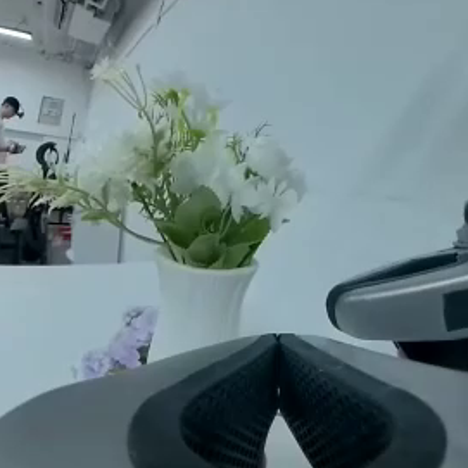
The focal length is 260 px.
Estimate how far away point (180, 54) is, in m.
1.195
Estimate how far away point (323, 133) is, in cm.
55.5
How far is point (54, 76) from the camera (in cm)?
412.5
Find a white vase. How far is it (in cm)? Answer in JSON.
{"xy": [201, 308], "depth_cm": 18.2}
